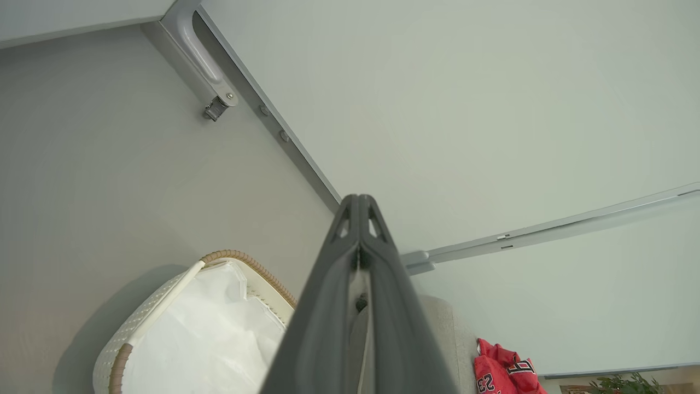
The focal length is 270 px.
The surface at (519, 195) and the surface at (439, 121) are 32 cm apart.
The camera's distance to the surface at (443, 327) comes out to 62 cm.
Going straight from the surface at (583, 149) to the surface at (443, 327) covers 54 cm.
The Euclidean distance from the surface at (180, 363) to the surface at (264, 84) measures 61 cm.
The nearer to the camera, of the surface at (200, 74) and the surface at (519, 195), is the surface at (200, 74).
